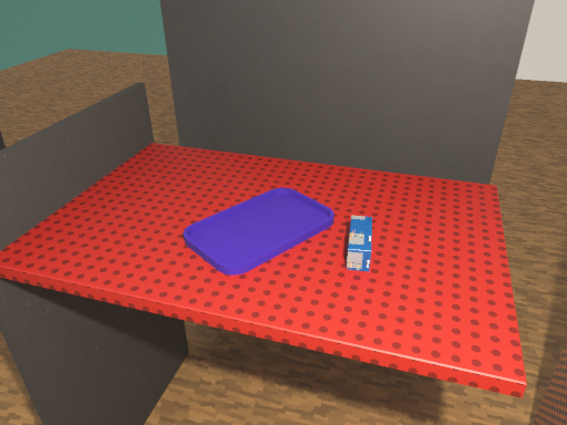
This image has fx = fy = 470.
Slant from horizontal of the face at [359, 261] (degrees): 90
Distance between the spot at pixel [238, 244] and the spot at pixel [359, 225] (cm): 22.1
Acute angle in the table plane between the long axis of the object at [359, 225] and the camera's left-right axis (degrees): 80
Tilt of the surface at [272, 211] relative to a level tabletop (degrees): 0
